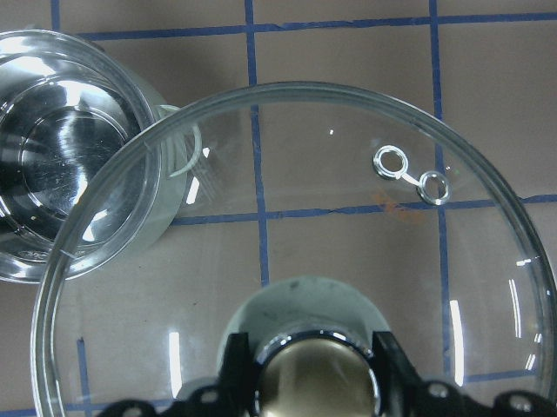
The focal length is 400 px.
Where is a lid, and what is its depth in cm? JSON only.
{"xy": [339, 182], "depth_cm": 52.0}
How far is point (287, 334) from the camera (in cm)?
13.4
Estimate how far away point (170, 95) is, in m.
0.511
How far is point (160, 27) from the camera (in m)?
0.507
